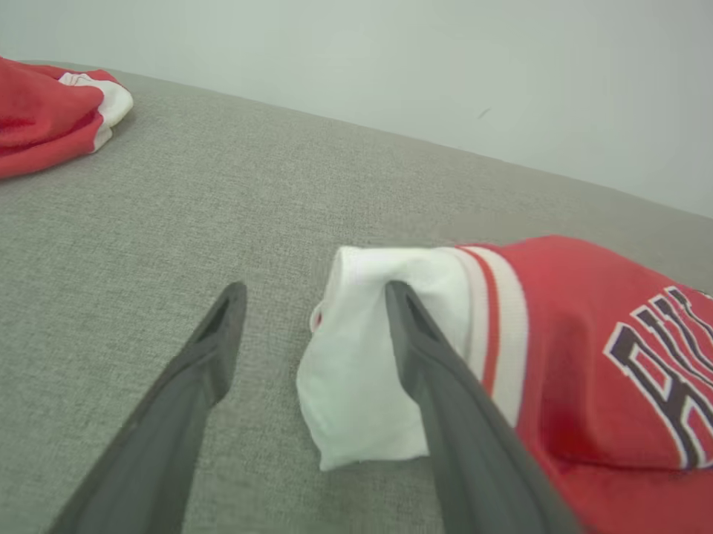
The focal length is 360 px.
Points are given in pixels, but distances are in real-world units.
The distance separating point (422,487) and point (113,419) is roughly 12.4cm.
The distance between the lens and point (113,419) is 12.5cm.
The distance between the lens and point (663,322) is 17.1cm.
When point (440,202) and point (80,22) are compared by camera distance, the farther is point (80,22).
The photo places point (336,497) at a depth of 13.1cm.
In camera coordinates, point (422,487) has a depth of 14.1cm.
